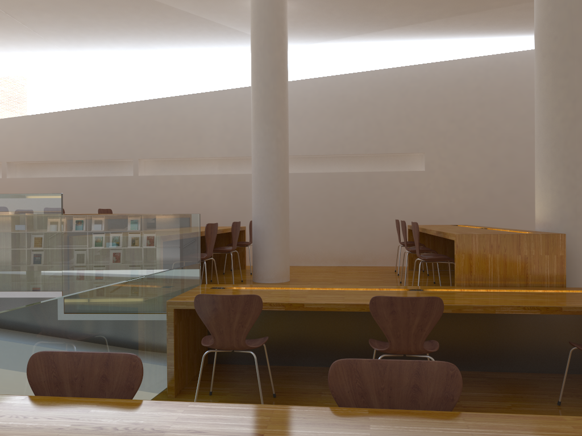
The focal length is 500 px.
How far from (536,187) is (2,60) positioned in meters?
7.93

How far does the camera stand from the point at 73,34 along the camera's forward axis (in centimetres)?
703

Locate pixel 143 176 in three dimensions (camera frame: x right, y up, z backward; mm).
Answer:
(-2273, 635, -7766)

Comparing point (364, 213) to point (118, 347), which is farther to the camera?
point (364, 213)

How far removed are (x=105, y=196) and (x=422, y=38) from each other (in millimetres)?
5269

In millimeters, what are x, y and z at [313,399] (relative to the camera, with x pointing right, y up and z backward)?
(138, -1112, -3088)

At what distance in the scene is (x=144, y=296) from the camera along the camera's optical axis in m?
3.00

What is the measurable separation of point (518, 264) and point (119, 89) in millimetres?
6545

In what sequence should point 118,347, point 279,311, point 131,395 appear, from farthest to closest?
point 279,311 → point 118,347 → point 131,395

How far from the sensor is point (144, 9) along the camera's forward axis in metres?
6.29

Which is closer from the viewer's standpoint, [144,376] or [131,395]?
[131,395]

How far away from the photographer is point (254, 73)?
567cm

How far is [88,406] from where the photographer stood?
140 centimetres

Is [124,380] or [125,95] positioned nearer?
[124,380]

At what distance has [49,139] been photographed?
7947mm

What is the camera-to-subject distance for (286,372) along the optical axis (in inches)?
142

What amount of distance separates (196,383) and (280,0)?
13.9 ft

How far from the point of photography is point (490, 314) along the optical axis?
11.8ft

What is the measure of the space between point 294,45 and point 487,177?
11.0ft

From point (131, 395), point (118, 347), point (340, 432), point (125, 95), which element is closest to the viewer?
point (340, 432)

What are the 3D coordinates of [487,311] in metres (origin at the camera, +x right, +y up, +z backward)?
(1.13, -0.54, -2.90)

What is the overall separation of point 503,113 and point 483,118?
0.28 metres

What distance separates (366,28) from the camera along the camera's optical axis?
21.9 ft
